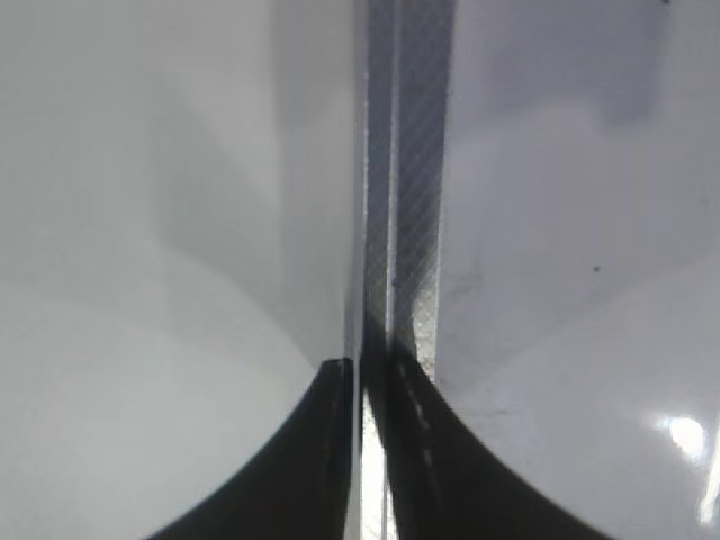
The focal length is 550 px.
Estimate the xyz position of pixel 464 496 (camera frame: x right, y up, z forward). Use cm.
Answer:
(1.3, -3.1, 6.9)

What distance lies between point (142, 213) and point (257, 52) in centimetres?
4.0

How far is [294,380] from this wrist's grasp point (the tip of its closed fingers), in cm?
2.1

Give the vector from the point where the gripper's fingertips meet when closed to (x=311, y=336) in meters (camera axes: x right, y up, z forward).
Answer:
(-0.014, 0.016, 0.006)

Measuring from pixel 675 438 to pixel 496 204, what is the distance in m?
0.086

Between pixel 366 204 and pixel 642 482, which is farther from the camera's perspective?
pixel 642 482

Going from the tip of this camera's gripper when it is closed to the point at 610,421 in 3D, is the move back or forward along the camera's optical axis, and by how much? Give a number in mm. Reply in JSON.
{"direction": "forward", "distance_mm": 30}

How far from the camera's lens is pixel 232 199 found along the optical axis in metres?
0.115

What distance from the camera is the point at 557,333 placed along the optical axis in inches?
5.53

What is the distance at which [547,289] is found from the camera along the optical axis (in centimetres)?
13.7

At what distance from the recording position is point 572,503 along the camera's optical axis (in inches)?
6.09

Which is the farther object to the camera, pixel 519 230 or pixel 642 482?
pixel 642 482

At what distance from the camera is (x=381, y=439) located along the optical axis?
0.133 m

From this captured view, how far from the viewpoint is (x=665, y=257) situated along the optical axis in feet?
0.448

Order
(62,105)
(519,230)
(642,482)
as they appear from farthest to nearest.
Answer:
(642,482)
(519,230)
(62,105)

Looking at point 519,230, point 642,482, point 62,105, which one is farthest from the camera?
point 642,482

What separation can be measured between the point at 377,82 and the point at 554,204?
0.050 metres

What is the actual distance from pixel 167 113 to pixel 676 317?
0.428 feet

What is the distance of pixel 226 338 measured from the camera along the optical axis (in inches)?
4.90

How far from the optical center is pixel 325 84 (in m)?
0.111

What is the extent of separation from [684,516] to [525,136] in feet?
0.400

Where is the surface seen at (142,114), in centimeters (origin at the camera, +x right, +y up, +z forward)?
(-4.2, 2.7, 10.9)

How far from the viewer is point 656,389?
14.8cm

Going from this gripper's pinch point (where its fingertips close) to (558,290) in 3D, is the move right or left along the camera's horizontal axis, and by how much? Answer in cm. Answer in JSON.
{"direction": "right", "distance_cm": 4.6}

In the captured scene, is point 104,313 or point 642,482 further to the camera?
point 642,482

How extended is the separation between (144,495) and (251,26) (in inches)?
4.36

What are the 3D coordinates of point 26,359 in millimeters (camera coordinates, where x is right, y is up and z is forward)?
(-73, -24, 122)
